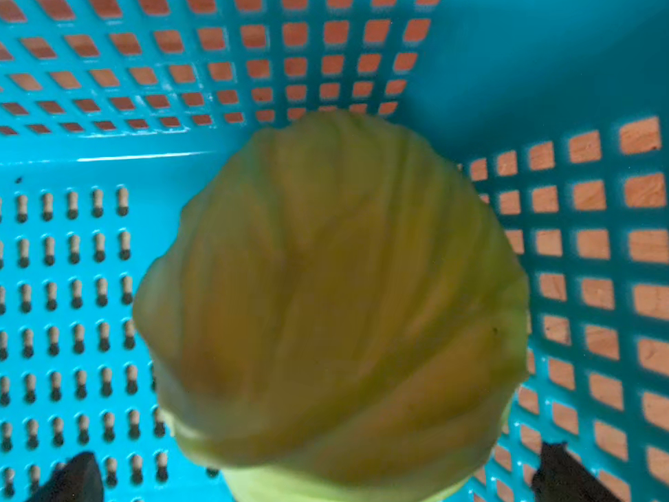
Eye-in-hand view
viewer distance to the cabbage located at (333,310) (m): 0.095
estimated depth of the surface at (110,415) (m): 0.175
camera range to the surface at (313,99) (m): 0.146
measured depth of the surface at (569,114) (m): 0.112
lens-to-surface at (592,380) distance (m): 0.118
larger camera distance the surface at (234,307) or the surface at (346,106): surface at (346,106)
the surface at (570,91) observed depth (m): 0.110
dist the surface at (346,106) to the cabbage located at (333,310) (m): 0.082
